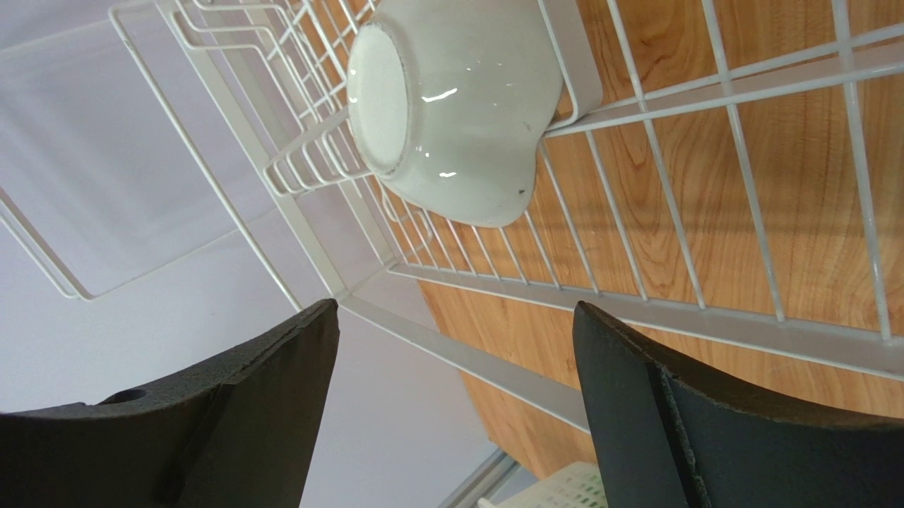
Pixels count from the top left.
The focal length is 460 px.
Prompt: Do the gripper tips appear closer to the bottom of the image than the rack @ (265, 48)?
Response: Yes.

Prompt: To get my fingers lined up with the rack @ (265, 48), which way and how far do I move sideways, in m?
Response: Left 0.150 m.

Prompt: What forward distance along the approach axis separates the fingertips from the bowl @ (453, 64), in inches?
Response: 1.4 in.

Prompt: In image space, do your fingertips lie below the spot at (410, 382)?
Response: No.

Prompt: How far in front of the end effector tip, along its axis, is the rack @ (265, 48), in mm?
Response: 265 mm.

